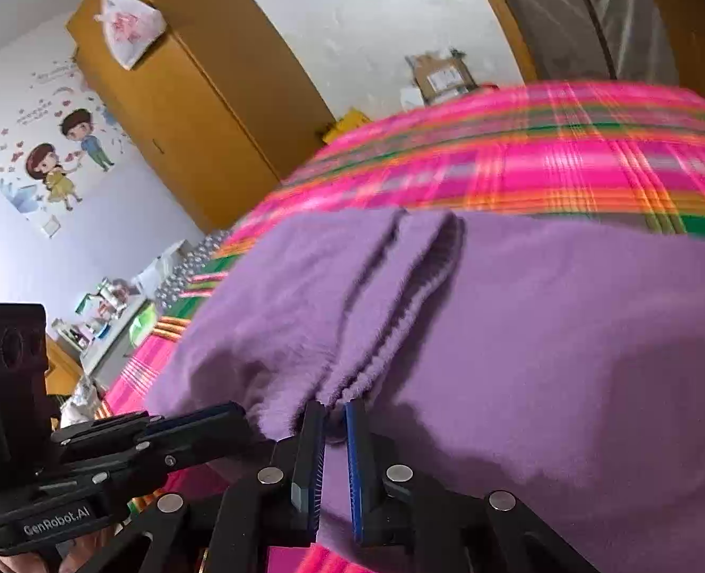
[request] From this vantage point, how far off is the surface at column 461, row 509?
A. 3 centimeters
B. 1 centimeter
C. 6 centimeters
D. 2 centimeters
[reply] C. 6 centimeters
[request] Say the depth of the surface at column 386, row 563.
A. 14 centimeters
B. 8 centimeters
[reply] B. 8 centimeters
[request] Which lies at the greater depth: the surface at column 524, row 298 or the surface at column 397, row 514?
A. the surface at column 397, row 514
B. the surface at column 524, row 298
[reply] B. the surface at column 524, row 298
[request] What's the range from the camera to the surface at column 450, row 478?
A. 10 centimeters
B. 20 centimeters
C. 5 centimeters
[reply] A. 10 centimeters
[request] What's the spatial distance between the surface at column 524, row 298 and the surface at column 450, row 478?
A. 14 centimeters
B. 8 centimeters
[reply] B. 8 centimeters
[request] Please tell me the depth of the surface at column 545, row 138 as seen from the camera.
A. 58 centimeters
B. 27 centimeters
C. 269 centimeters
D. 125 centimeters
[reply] B. 27 centimeters
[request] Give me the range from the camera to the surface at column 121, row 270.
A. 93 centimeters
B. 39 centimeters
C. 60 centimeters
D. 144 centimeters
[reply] D. 144 centimeters
